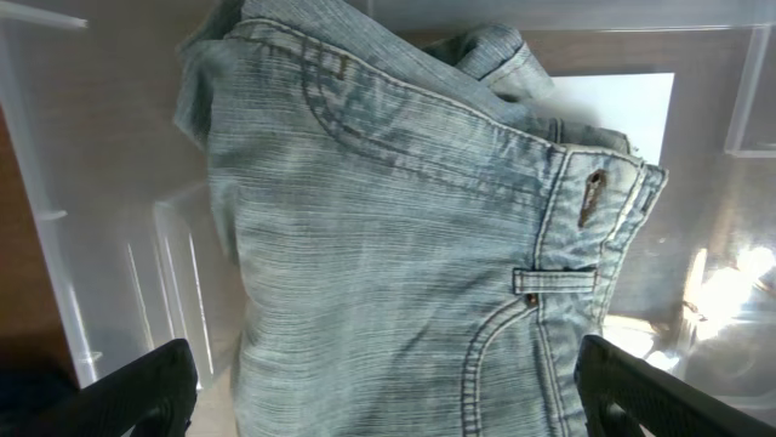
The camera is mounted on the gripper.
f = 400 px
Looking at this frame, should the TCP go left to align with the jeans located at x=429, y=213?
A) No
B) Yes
A)
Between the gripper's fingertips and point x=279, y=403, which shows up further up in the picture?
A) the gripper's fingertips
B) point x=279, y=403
A)
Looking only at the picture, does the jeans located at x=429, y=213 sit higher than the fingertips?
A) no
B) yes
B)
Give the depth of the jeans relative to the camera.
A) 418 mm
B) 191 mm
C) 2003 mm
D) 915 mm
B)
